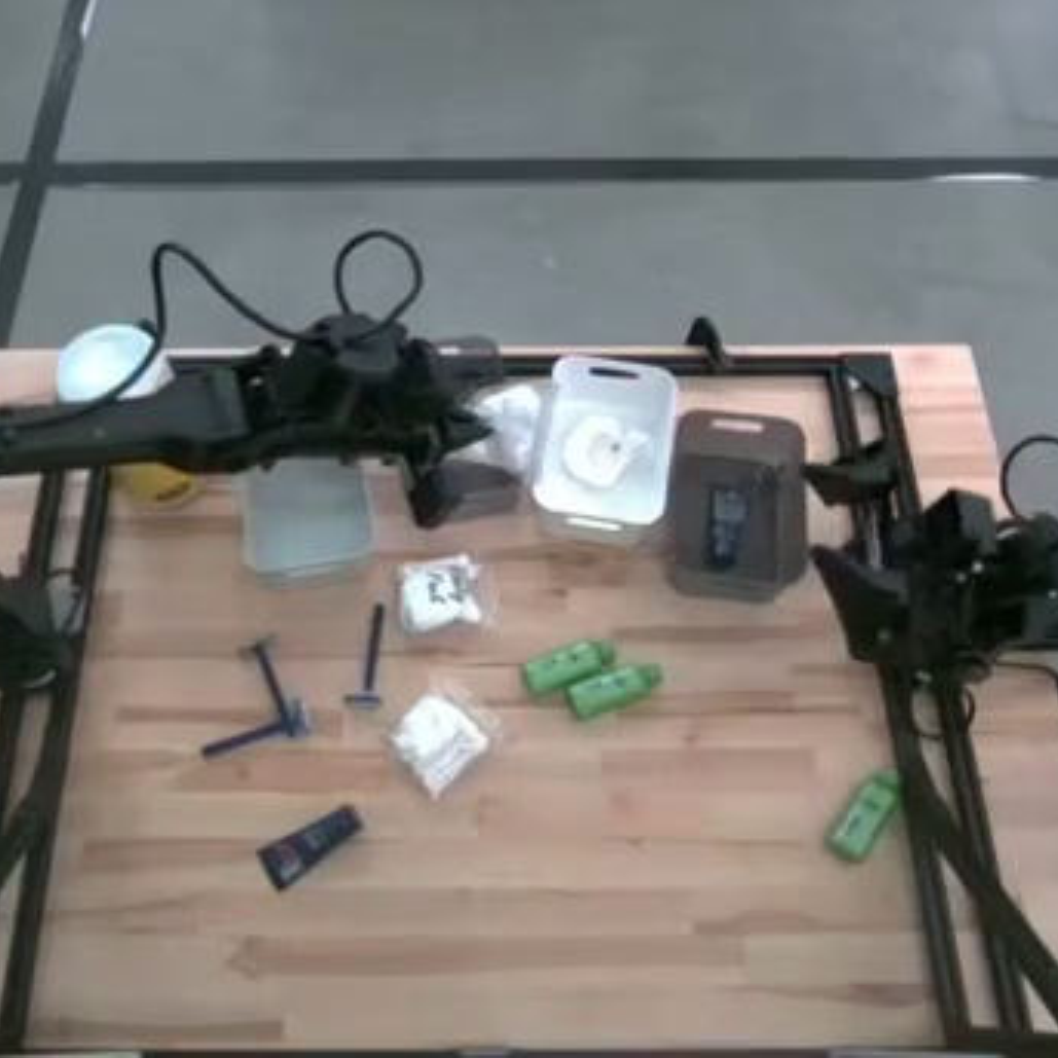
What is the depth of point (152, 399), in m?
0.73
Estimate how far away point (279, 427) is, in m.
0.73
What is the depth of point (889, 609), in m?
0.74
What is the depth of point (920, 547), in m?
0.78
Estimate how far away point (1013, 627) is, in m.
0.81
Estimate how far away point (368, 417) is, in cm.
79.9
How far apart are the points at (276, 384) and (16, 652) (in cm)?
39.0
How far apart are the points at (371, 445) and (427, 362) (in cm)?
8.6
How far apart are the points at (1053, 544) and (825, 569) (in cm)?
17.6
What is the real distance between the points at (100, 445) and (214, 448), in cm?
8.0
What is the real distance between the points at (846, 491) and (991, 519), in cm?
10.9
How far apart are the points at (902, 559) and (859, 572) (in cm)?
7.2
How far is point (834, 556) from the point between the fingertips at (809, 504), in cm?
4.7
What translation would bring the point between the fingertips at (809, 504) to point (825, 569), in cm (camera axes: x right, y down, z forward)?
0.8, 4.9, -1.1
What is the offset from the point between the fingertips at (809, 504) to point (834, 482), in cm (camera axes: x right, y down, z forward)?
3.4, -1.7, 3.8
